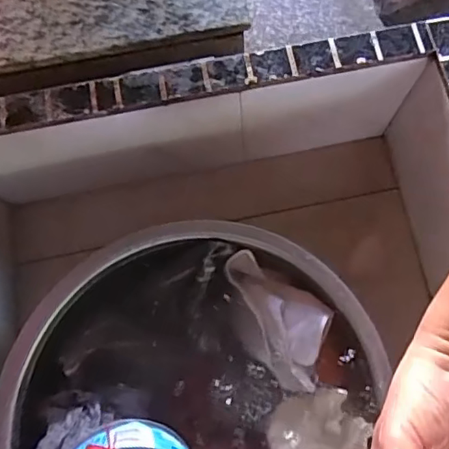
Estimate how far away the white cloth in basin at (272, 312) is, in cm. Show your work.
Edges: (238, 251), (311, 392)
True size ≈ 15.2 cm
Size in pixels = √((311 − 238)² + (392 − 251)²) = 159 px
Focal length ≈ 540 px
Distance = focal length × true size ÷ size in pixels = 540 × 15.2 ÷ 159 = 51.6 cm
